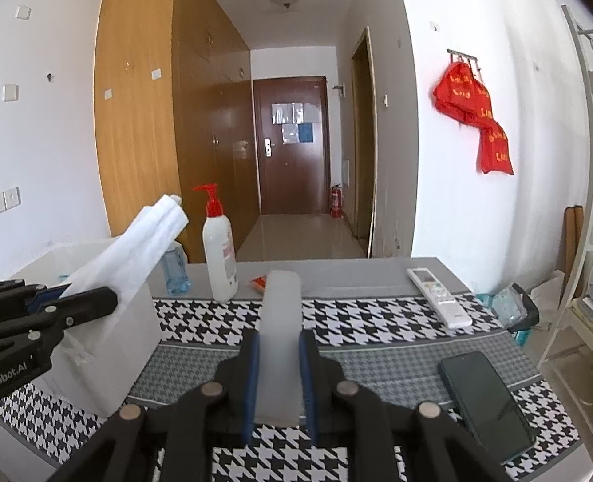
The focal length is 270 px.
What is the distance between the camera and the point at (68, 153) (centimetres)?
Approx. 104.9 cm
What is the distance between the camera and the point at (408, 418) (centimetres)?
Approx. 6.3 cm
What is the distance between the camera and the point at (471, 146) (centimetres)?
Approx. 115.7 cm
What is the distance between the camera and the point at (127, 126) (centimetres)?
Approx. 125.8 cm
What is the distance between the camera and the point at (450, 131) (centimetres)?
Approx. 114.3 cm
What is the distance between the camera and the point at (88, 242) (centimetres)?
Approx. 29.6 cm
